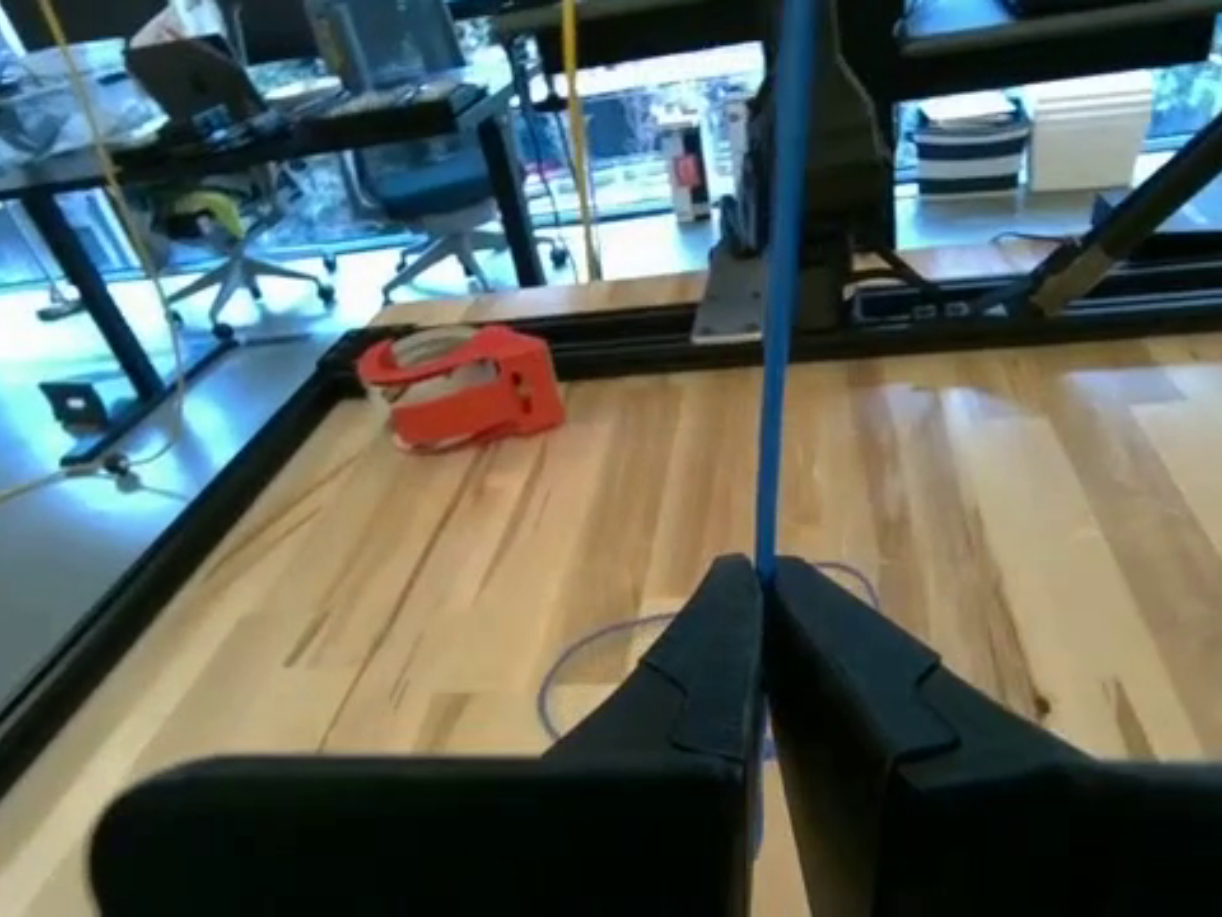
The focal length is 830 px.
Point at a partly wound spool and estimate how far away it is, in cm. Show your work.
Position in the image: (467, 383)
Endpoints: (383, 399), (550, 368)
Size in pixels = sqrt((550 - 383)**2 + (399 - 368)**2) = 170 px
True size ~ 11.0 cm
Distance from the camera = focal length * true size / size in pixels = 830 * 11.0 / 170 = 53.7 cm
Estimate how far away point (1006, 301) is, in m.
0.542
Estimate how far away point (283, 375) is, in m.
2.772
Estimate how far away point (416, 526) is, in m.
0.479
